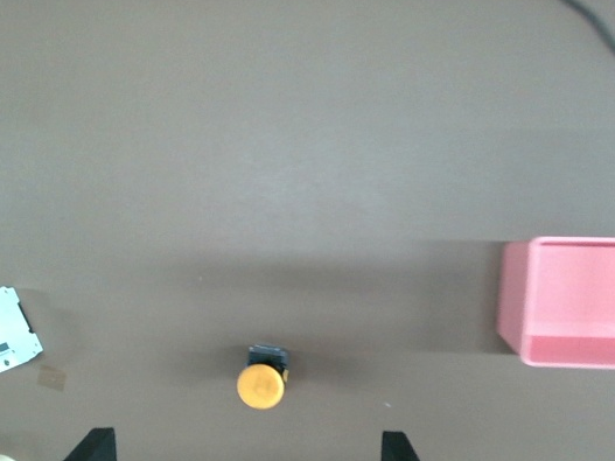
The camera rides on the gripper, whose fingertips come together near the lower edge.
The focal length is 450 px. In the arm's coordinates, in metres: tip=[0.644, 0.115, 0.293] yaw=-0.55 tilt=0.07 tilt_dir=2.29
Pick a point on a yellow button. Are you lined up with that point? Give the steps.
Yellow button: pixel (260, 384)
Where the gripper would land: (288, 309)
Error right in the picture ≈ -0.021 m
Error up in the picture ≈ -0.052 m
Picture right, in the arm's axes = (cos(yaw), sin(yaw)) = (cos(-0.55), sin(-0.55)) = (0.853, -0.523)
Picture up, in the arm's axes = (-sin(yaw), cos(yaw)) = (0.523, 0.853)
Move = error right · picture right + error up · picture up = -0.021 · (0.853, -0.523) + (-0.052) · (0.523, 0.853) = (-0.045, -0.033) m
Goal = tip + move = (0.644, 0.115) + (-0.045, -0.033) = (0.599, 0.082) m
Distance to move = √((-0.045)² + (-0.033)²) = 0.056 m
Lined up (within 0.02 m)? 0.056 ≥ 0.02, so no
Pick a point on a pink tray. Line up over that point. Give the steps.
Pink tray: pixel (577, 294)
Where the gripper would land: (288, 309)
Error right in the picture ≈ 0.282 m
Error up in the picture ≈ 0.013 m
Picture right, in the arm's axes = (cos(yaw), sin(yaw)) = (cos(-0.55), sin(-0.55)) = (0.853, -0.523)
Picture up, in the arm's axes = (-sin(yaw), cos(yaw)) = (0.523, 0.853)
Move = error right · picture right + error up · picture up = 0.282 · (0.853, -0.523) + 0.013 · (0.523, 0.853) = (0.247, -0.136) m
Goal = tip + move = (0.644, 0.115) + (0.247, -0.136) = (0.891, -0.021) m
Distance to move = √(0.247² + (-0.136)²) = 0.282 m
Lined up before moving (within 0.02 m)? 0.282 ≥ 0.02, so no
